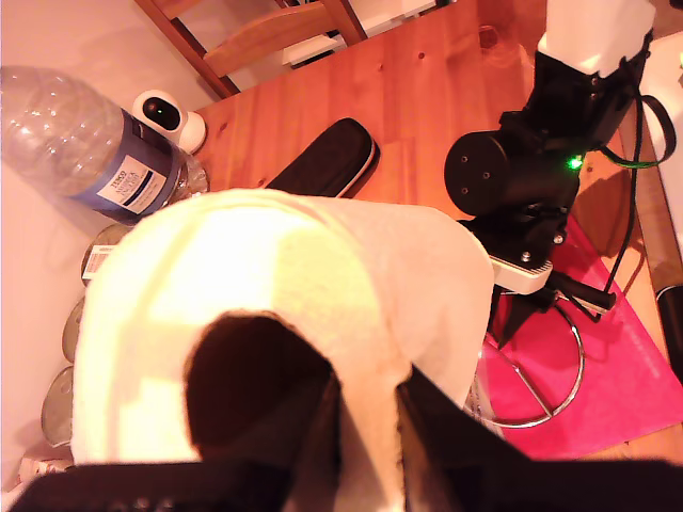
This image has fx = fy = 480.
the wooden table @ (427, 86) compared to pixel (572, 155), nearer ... pixel (572, 155)
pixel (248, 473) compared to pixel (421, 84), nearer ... pixel (248, 473)
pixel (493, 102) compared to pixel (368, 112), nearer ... pixel (493, 102)
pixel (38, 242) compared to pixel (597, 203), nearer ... pixel (597, 203)
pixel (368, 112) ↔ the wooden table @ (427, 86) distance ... 0.090 meters
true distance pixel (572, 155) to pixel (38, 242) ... 0.697 meters
